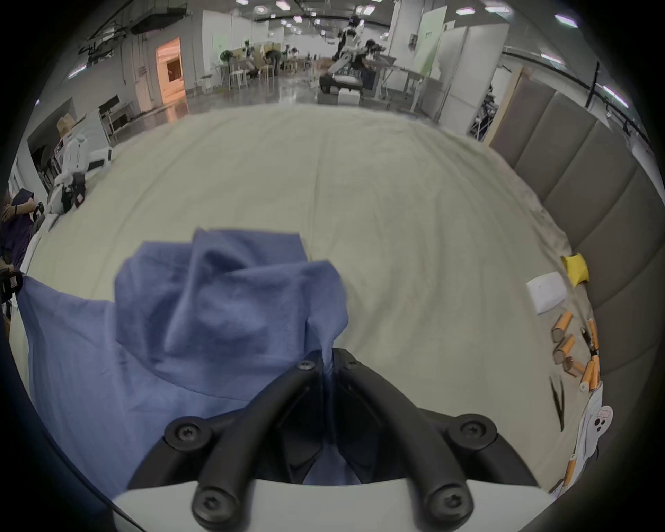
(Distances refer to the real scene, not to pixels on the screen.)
What's the spatial distance between the point at (374, 225) and the point at (312, 358)? Answer: 5.1 inches
Report the point-to-point distance between the point at (202, 270) and the point at (353, 223). Answer: 5.2 inches
Give the 3D distance separating the point at (429, 323) and the point at (353, 397). Answer: 3.6 inches
Tell me the distance from the camera to the point at (353, 223). Answer: 6.9 inches
Is the point at (429, 323) in front of the point at (353, 397), as seen from the camera? (Y/N) Answer: N
Between the point at (312, 358) and the point at (202, 270), which is at greater depth? Answer: the point at (202, 270)
Can you tell how far the point at (457, 317) is from the camera? Answer: 5.4 inches
Camera distance of the point at (374, 225)? Answer: 7.0 inches
